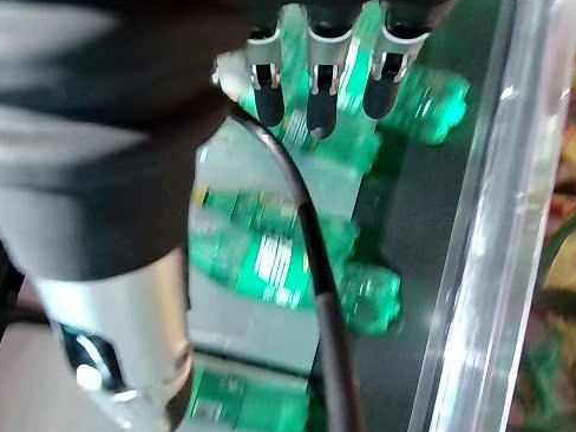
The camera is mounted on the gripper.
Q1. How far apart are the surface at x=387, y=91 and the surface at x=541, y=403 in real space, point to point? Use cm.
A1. 38.4 cm

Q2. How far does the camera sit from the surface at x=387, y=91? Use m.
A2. 0.165 m

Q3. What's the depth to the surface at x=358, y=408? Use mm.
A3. 71 mm

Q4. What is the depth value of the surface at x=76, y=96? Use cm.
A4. 4.4 cm

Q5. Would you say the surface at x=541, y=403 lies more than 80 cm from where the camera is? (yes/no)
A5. no

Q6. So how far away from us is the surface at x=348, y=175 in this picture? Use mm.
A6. 527 mm

